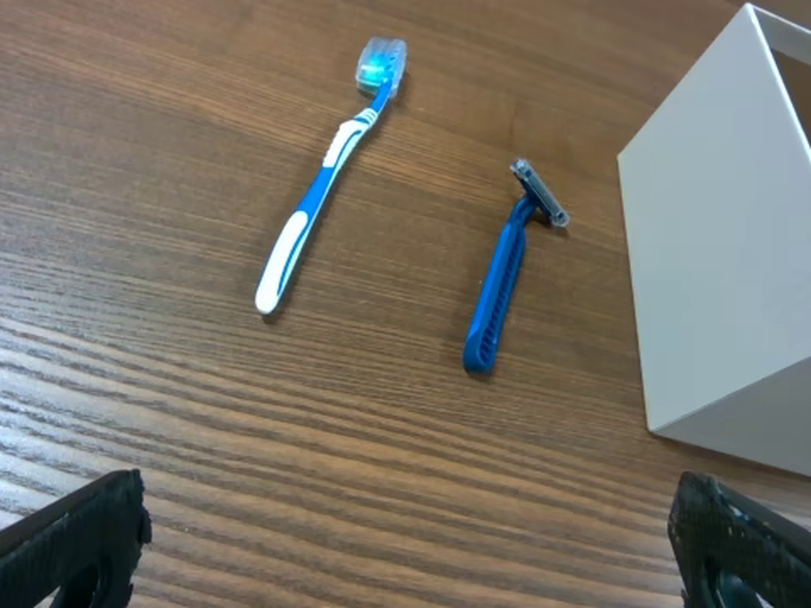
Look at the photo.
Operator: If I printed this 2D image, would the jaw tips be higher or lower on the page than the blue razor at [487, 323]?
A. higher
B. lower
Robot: B
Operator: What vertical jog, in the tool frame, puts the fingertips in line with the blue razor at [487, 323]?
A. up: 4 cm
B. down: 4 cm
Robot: B
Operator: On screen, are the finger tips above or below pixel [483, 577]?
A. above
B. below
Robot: A
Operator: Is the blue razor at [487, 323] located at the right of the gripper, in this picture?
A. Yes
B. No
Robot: A
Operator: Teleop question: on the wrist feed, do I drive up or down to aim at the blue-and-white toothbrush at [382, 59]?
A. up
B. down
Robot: A
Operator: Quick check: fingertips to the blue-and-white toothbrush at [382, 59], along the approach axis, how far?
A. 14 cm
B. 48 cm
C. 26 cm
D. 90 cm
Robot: C
